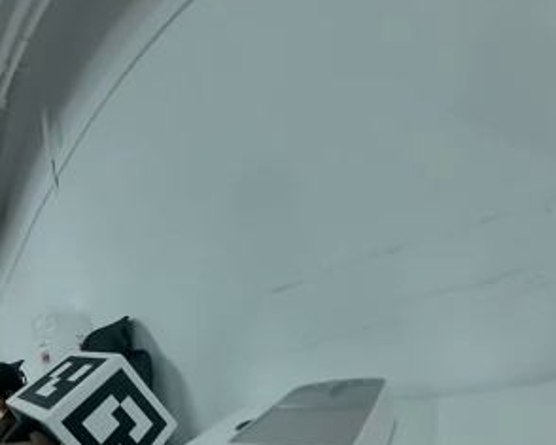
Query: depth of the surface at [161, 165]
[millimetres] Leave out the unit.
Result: 969
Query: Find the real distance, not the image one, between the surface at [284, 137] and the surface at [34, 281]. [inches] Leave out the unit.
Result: 85.5
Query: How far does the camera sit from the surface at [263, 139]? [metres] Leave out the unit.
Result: 0.770
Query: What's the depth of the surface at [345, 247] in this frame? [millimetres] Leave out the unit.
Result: 636
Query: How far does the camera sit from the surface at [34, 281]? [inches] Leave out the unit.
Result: 67.0
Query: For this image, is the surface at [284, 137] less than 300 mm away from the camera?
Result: No
